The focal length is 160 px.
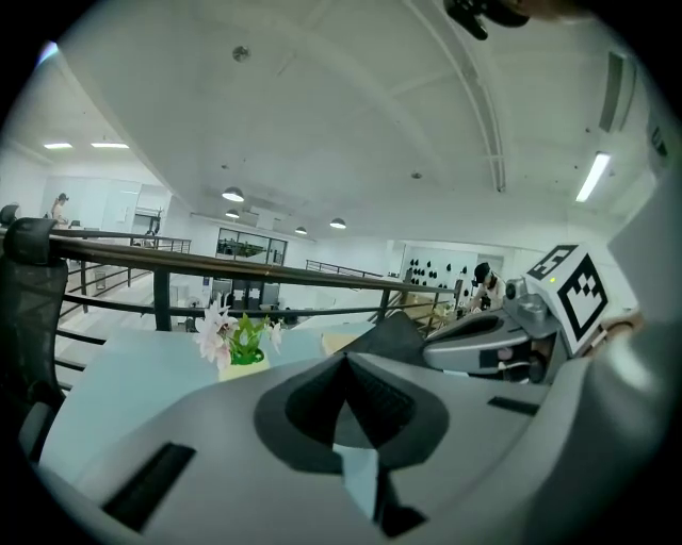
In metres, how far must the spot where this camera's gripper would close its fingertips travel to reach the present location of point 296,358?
0.46

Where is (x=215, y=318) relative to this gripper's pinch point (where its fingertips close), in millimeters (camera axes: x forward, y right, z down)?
(177, -276, 45)

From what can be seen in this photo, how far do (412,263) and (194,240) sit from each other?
27.780 ft

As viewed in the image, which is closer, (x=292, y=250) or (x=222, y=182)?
(x=222, y=182)

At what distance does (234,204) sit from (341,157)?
176.75 inches

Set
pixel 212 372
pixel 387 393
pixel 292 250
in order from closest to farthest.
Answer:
pixel 387 393 < pixel 212 372 < pixel 292 250

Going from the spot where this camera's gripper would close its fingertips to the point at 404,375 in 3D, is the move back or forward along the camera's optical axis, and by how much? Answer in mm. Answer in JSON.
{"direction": "back", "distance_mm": 42}

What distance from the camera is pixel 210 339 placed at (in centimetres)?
26.0

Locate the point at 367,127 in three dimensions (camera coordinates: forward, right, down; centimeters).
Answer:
(220.0, 45.6, -254.5)

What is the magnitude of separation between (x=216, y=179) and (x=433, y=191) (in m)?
6.30

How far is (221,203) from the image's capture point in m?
4.92

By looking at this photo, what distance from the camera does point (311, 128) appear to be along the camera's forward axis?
91.40 inches

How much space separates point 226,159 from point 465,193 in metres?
5.92

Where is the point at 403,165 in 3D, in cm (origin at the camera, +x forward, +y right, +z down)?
(300.7, 137.0, -237.2)

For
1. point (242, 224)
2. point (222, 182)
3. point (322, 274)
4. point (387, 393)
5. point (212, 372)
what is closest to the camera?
point (387, 393)

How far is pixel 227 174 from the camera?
142.22 inches

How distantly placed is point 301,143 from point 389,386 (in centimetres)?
391.0

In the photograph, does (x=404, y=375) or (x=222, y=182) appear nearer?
(x=404, y=375)

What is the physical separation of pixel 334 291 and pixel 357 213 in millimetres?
2946

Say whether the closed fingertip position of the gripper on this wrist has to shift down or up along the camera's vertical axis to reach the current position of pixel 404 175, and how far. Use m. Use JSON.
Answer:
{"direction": "up", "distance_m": 2.391}

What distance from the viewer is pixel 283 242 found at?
7.16 metres

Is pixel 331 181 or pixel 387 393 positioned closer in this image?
pixel 387 393

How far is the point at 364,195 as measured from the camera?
178.90 inches

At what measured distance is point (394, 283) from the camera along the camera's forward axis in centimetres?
134.3

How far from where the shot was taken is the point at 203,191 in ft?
13.35

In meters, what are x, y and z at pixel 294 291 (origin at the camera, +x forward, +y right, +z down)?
(7.519, -2.218, 0.860)

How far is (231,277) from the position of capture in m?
0.59
